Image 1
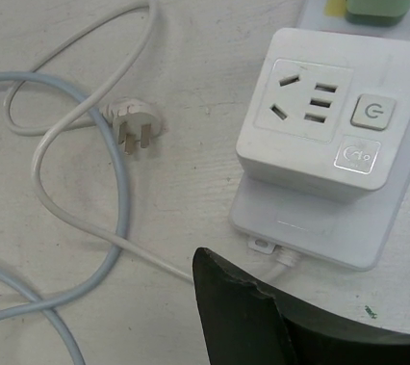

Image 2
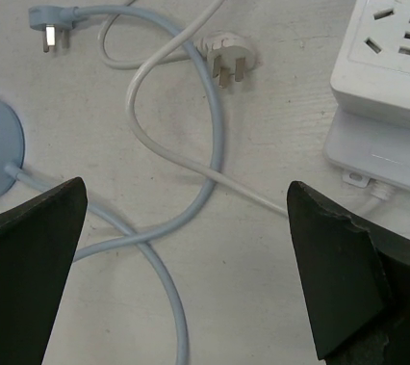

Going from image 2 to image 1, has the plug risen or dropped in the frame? Dropped.
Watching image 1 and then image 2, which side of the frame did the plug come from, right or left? Left.
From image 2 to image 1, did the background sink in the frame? Yes.
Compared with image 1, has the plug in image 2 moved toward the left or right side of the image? Right.
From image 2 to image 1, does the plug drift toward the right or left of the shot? Left.
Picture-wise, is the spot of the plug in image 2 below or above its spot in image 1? Above.
